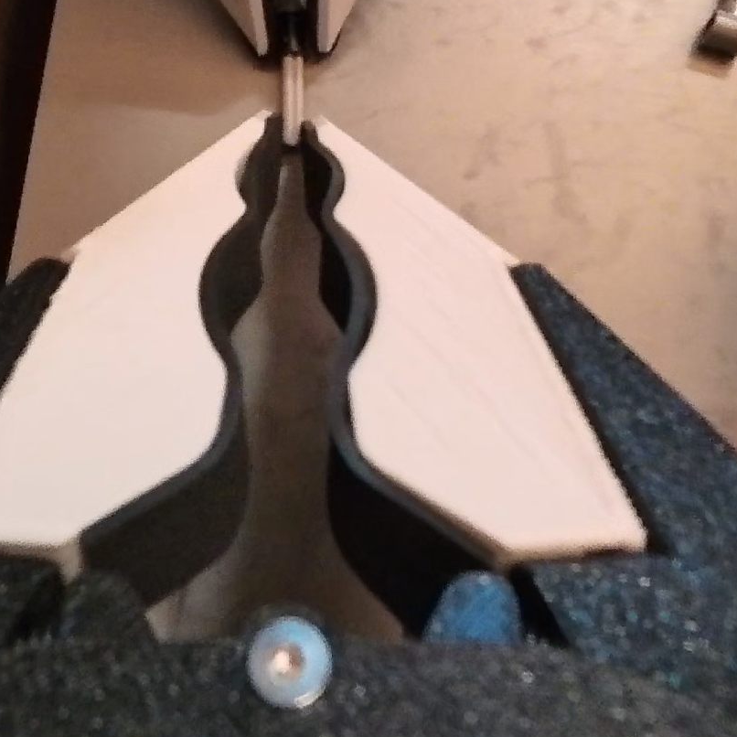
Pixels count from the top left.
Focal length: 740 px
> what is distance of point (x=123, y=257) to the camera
Estimated at 93 mm.
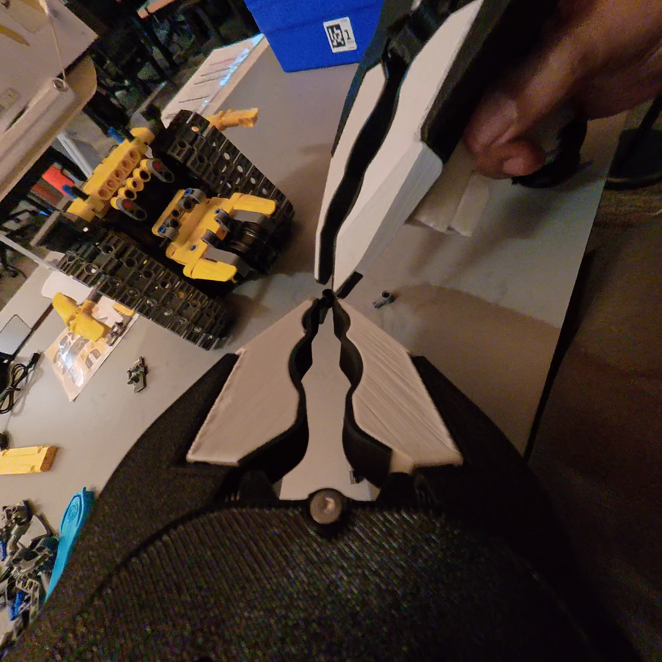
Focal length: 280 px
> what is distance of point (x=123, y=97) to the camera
Estimated at 3742 mm.
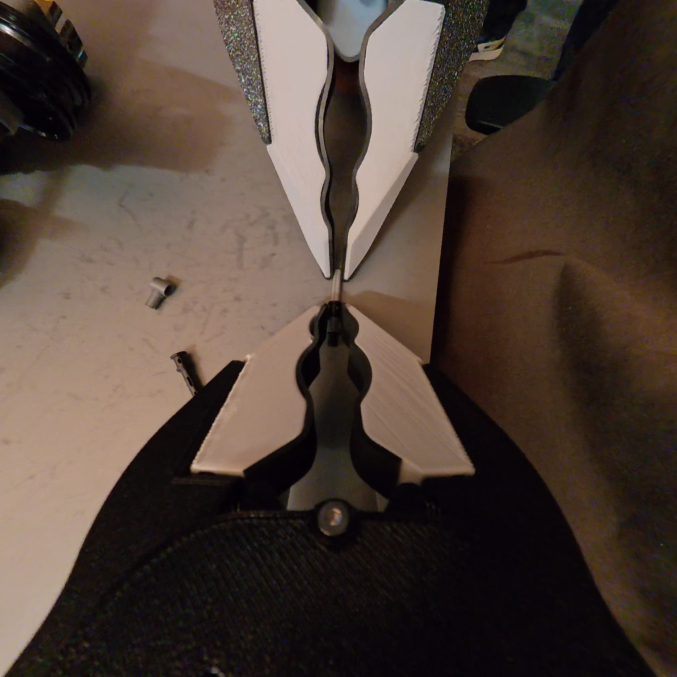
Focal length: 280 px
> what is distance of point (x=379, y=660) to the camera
Estimated at 38 mm.
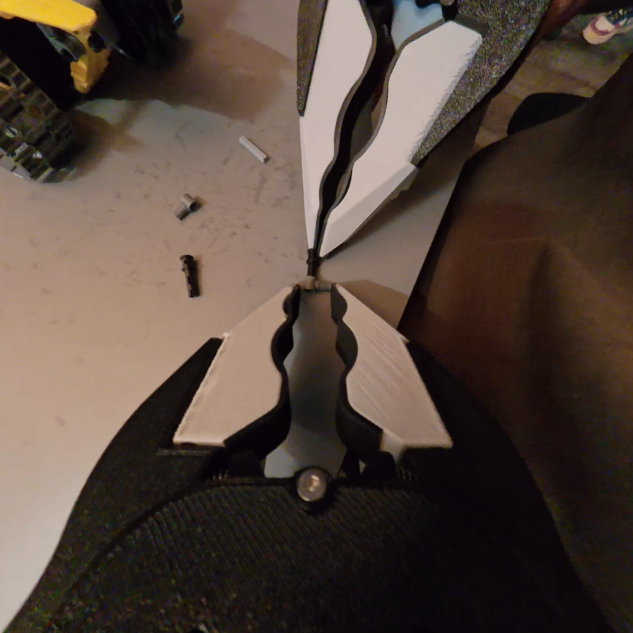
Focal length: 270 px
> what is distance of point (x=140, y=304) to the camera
Estimated at 149 mm.
